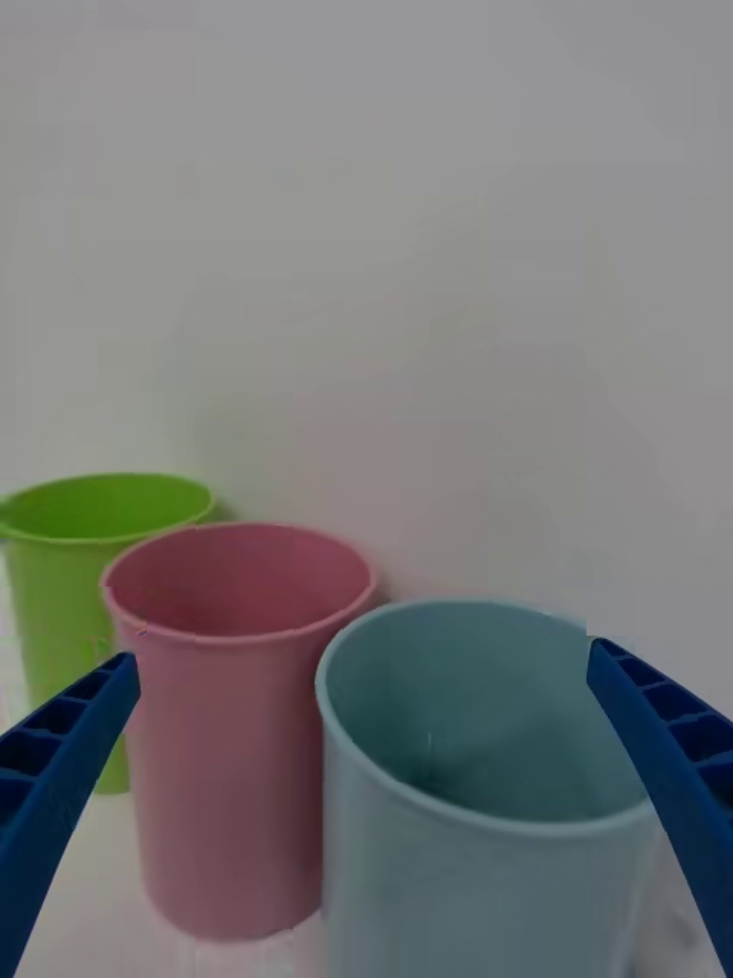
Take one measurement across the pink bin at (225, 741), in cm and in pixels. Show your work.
Physical span ≈ 26.7 cm
Edge pixels: (230, 525), (288, 927)
Span in the image = √((288 - 230)² + (927 - 525)²) = 406 px
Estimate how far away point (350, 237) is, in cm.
38.8
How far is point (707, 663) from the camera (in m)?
0.30
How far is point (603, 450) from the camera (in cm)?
31.5
